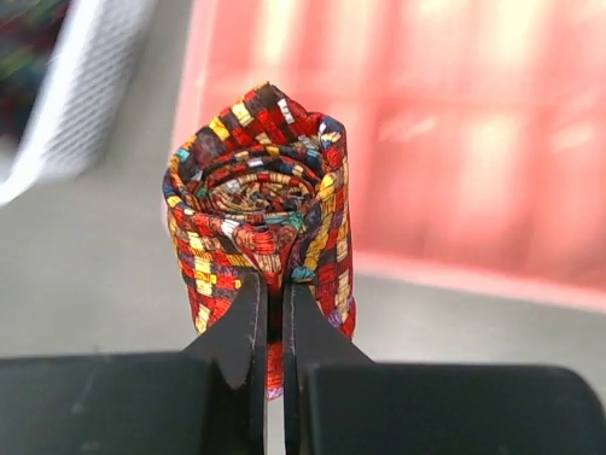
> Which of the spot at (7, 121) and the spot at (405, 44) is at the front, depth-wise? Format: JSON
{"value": "spot at (405, 44)"}
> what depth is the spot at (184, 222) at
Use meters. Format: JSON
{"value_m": 0.138}
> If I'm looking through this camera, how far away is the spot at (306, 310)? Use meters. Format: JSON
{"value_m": 0.111}
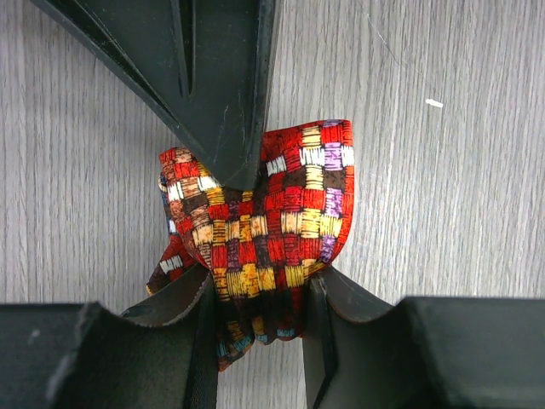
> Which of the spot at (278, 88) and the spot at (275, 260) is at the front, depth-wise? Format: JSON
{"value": "spot at (275, 260)"}
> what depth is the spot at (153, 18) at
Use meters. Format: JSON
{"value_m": 0.084}
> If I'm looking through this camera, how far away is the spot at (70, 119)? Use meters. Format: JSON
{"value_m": 0.149}
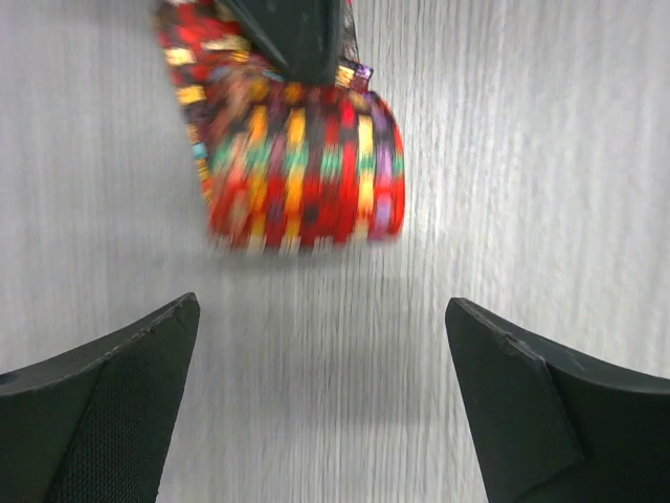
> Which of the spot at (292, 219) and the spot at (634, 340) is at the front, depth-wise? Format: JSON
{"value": "spot at (292, 219)"}
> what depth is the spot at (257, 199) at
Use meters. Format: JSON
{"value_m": 0.119}
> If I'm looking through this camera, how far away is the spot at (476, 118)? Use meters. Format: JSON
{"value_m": 0.175}
